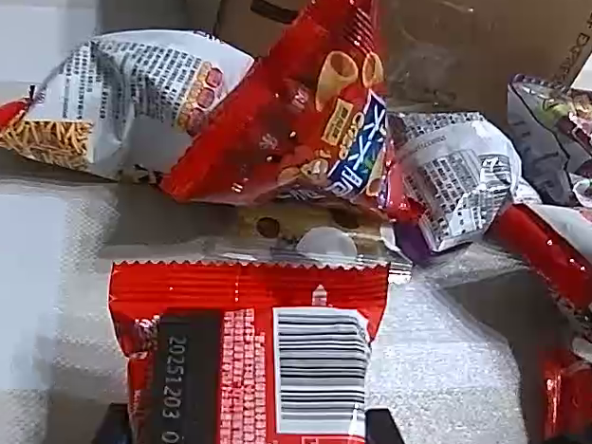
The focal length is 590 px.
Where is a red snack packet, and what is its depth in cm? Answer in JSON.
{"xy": [247, 358], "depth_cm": 10.3}
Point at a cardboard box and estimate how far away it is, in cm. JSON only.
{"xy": [484, 3], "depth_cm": 24.7}
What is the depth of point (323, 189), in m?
0.179
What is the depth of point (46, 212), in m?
0.201
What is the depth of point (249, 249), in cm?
21.0
